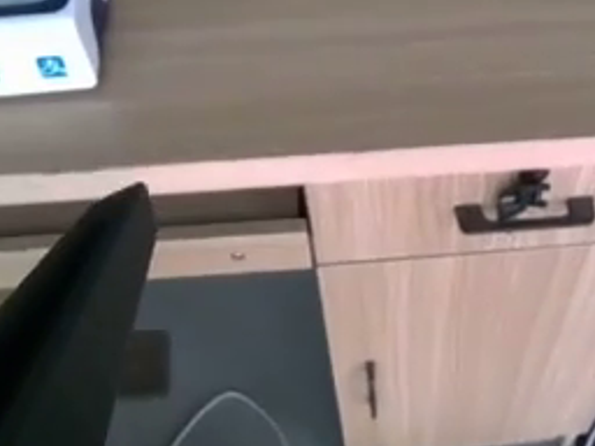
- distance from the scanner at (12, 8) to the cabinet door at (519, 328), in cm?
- ~54.7 cm.
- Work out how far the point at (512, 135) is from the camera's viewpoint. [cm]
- ~50.6 cm.
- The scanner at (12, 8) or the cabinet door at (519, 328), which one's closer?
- The scanner.
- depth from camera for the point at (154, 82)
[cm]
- ~55.4 cm.
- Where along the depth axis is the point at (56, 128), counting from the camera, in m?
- ~0.535 m.
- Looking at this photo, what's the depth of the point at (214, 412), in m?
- ~1.133 m.
